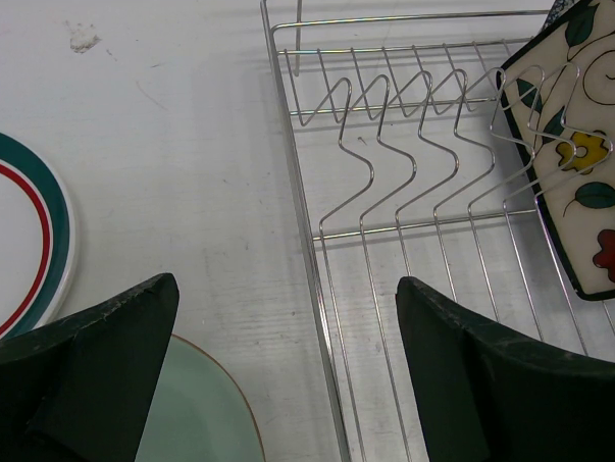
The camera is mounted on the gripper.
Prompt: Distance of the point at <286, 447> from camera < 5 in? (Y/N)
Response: N

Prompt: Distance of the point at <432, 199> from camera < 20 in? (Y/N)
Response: Y

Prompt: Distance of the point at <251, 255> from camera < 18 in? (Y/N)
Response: Y

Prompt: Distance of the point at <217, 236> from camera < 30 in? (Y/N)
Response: Y

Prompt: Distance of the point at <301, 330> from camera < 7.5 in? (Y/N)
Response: N

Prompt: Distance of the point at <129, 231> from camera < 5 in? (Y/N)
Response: N

